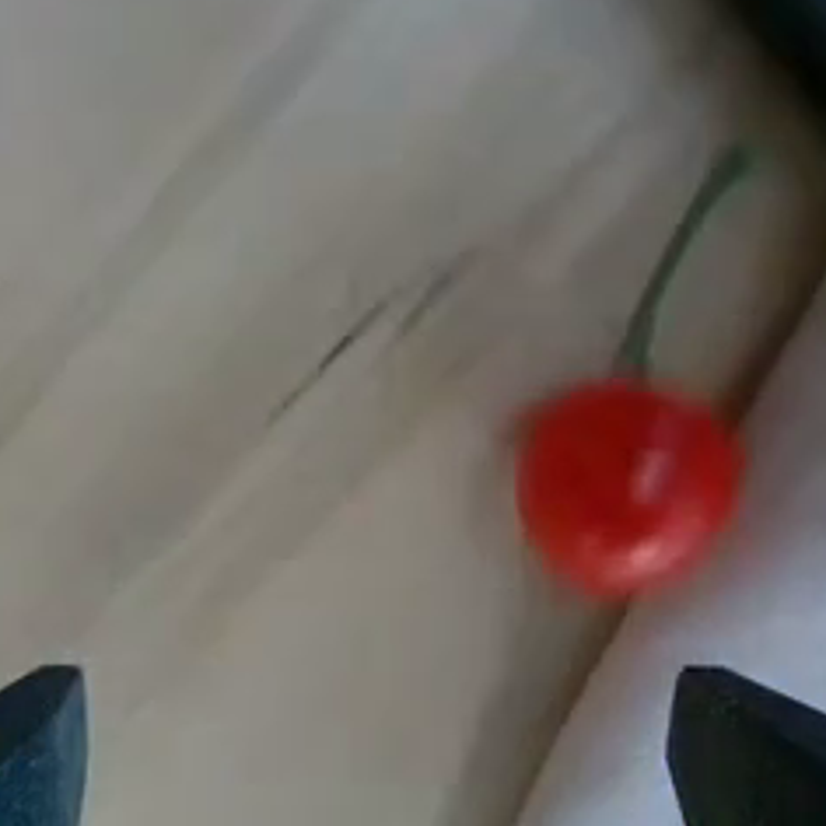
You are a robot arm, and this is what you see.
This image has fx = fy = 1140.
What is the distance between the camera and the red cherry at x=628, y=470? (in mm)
137 mm
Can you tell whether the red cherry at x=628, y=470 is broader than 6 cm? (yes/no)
No
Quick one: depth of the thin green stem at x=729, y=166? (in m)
0.14 m
